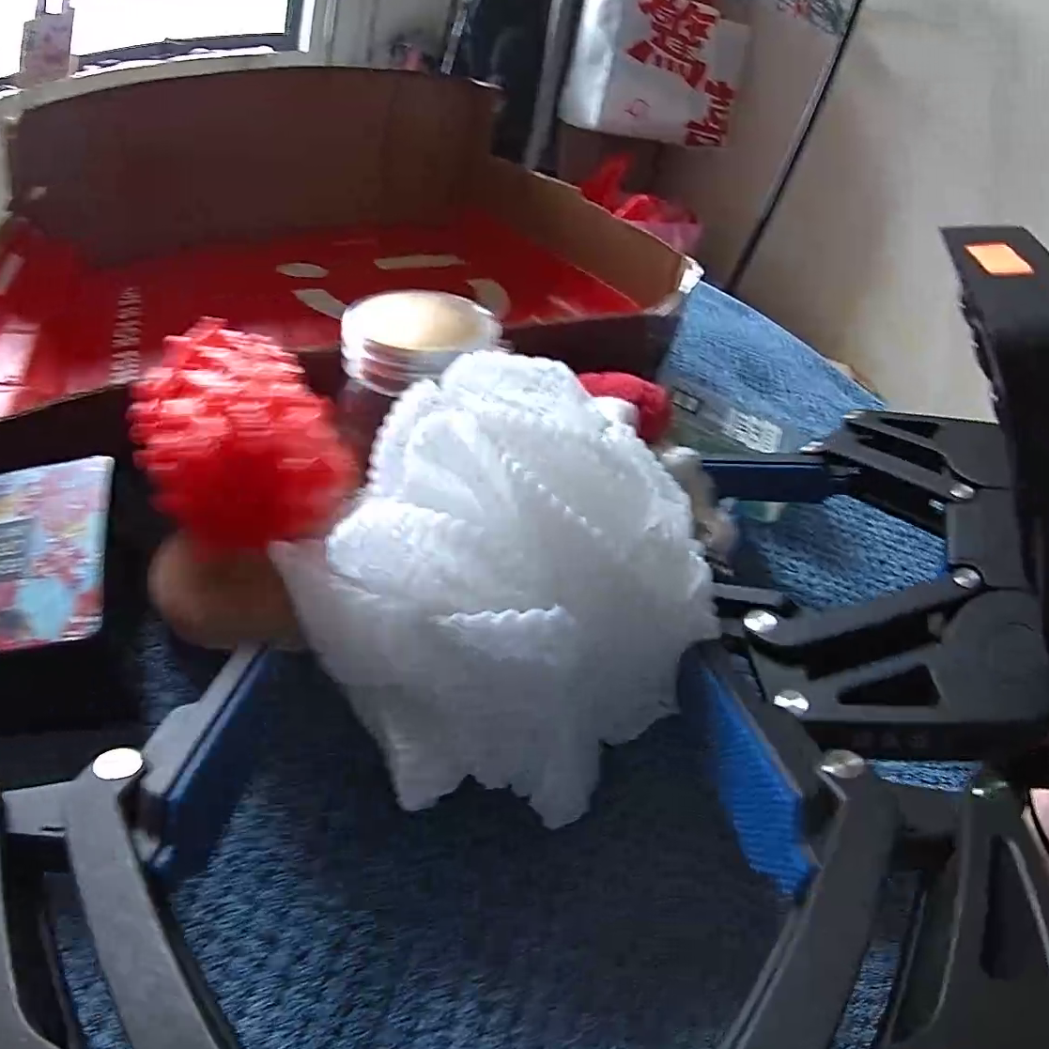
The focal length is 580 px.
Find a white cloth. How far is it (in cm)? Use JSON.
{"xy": [512, 593], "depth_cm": 9.8}
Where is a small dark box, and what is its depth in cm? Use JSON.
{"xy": [21, 597], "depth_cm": 10.9}
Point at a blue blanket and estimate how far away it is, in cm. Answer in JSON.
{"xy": [349, 928], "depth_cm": 10.2}
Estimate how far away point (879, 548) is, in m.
0.23
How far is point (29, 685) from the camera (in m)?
0.10
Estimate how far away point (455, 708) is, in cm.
10.2
